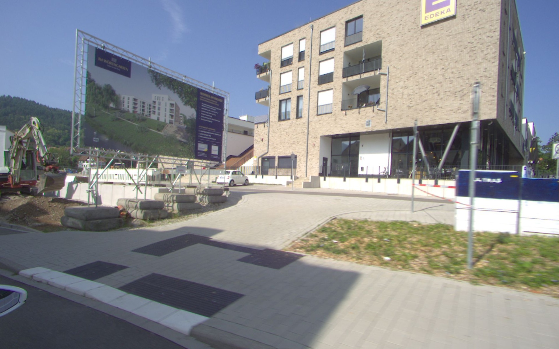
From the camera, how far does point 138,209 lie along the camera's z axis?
32.5ft

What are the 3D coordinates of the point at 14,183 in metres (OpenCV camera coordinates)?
(-13.91, 0.18, 15.01)

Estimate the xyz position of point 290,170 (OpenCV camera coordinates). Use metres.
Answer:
(1.17, -0.97, 32.47)

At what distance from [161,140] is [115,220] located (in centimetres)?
344

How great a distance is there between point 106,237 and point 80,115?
3928 millimetres

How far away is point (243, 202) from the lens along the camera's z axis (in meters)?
11.5

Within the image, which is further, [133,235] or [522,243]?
[133,235]

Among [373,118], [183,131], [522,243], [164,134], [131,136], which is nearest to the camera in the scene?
[522,243]

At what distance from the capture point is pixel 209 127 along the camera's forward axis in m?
13.0

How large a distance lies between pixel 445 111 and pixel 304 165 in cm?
1416

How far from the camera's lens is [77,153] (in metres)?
8.53

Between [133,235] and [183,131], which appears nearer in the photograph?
[133,235]

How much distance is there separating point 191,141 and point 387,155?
66.5 ft

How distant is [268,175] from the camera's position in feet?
95.8

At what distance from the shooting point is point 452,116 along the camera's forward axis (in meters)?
21.5

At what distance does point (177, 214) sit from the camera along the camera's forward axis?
34.6 ft

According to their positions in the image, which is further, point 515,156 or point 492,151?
point 515,156

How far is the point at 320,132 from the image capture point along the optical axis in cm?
2988

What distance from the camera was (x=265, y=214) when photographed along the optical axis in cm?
902

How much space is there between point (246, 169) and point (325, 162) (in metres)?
12.2

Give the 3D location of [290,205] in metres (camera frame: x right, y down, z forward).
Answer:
(0.39, 0.92, 10.52)

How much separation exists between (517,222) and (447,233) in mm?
1398

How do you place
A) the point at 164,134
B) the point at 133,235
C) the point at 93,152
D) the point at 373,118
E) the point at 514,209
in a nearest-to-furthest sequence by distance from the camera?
the point at 514,209 → the point at 133,235 → the point at 93,152 → the point at 164,134 → the point at 373,118
